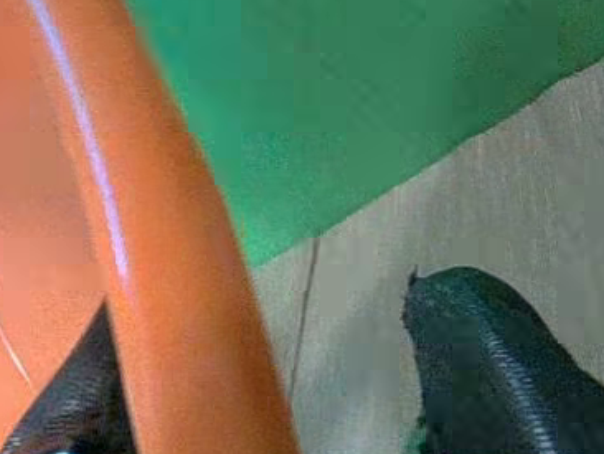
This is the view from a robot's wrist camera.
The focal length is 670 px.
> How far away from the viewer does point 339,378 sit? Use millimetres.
344mm.
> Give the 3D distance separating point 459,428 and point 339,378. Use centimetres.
It's about 26.9cm.
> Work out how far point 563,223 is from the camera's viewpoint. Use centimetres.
Estimated at 29.3cm.
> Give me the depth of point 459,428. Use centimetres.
I'd say 8.0cm.
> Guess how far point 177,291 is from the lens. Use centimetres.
Maybe 6.0cm.
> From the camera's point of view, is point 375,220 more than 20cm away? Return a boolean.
true
